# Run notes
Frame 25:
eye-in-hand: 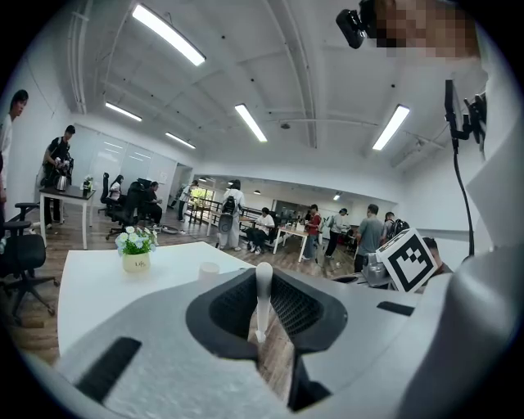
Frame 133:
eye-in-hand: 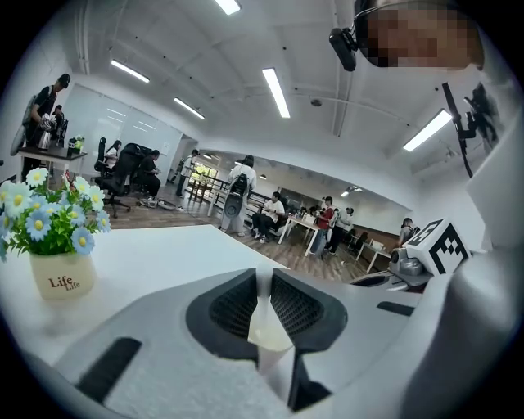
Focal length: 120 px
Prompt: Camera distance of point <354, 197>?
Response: 4.28 m

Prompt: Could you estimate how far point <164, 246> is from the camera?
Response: 0.31 m

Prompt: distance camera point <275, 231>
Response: 3.45 m

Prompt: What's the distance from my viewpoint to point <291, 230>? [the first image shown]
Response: 3.21 m

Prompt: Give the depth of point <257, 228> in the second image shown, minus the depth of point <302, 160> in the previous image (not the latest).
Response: -0.67 m

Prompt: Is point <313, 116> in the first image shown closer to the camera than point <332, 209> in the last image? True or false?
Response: true

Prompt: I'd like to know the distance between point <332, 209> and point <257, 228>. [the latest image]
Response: 1.95 m

